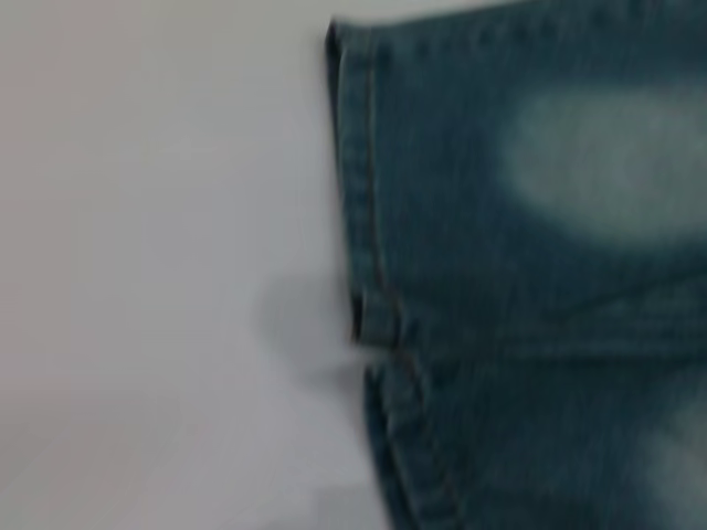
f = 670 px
<question>Straight-line distance, the hem near (359, 199) to point (254, 140), in cm?</question>
<answer>6 centimeters</answer>
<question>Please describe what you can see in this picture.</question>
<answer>A blurry close view shows part of a blue denim garment with stitched edges and faded patches, lying on a pale, plain surface.</answer>
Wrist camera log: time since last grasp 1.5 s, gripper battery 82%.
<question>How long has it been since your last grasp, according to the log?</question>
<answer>1.5 s</answer>
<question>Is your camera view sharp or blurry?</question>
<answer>The view is blurry, with soft edges and little fine detail.</answer>
<question>Using depth, how far is point (294, 292) from point (556, 266), in cm?</question>
<answer>12 centimeters</answer>
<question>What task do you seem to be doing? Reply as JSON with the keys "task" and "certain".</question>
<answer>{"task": "handling or folding a garment laid on a flat surface", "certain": false}</answer>
